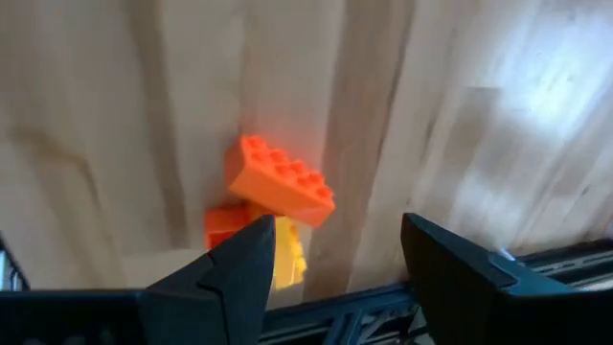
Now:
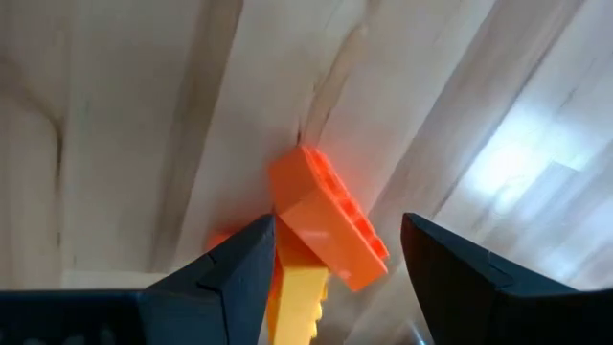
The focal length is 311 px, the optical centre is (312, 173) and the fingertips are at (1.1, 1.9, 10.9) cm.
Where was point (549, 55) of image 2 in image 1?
[412, 28]
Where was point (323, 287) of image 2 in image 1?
[291, 230]
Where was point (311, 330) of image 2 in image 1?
[297, 264]
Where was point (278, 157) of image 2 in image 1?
[228, 148]
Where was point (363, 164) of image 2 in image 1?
[298, 134]
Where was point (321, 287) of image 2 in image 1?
[288, 230]
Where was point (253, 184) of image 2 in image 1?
[221, 170]
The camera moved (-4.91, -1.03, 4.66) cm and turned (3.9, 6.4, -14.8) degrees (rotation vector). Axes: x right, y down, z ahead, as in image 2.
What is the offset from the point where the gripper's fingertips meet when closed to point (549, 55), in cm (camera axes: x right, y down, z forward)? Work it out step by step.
Same point in image 1: (412, 28)
Lens distortion: small
Without the rotation = (412, 28) rotated by (-3.9, -6.4, 14.8) degrees = (402, 81)
Disparity in x = 402 - 549 = -147 px
Pixels from centre = 402 - 312 = 90 px
Depth = (focal length * move right - pixels from centre * move ahead) / disparity = (311 * (-4.91) - 90 * 4.66) / (-147) = (-1527.01 - 419.4) / (-147) = -1946.41 / (-147) = 13.2 cm
Right of the camera ~ 10.2 cm
Down from the camera ~ -5.1 cm
From the fingertips = (right, down, depth) - fingertips = (10.2, -5.1, 13.2) - (1.1, 1.9, 10.9) = (9.1, -7.0, 2.3) cm
Between the fingers? no
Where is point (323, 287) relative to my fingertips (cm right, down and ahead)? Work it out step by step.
Same point in image 1: (291, 230)
Lens distortion: small
Without the rotation = (291, 230) rotated by (-3.9, -6.4, 14.8) degrees = (238, 241)
Disparity in x = 238 - 323 = -85 px
Pixels from centre = 238 - 312 = -74 px
Depth = (focal length * move right - pixels from centre * move ahead) / disparity = (311 * (-4.91) - (-74) * 4.66) / (-85) = (-1527.01 - (-344.84)) / (-85) = -1182.17 / (-85) = 13.9 cm
Right of the camera = (x - centre x) * depth / focal length = (323 - 312) * 13.9 / 311 = 0.5 cm
Down from the camera = (y - centre y) * depth / focal length = (287 - 173) * 13.9 / 311 = 5.1 cm
From the fingertips = (right, down, depth) - fingertips = (0.5, 5.1, 13.9) - (1.1, 1.9, 10.9) = (-0.6, 3.2, 3.0) cm
Between the fingers? no
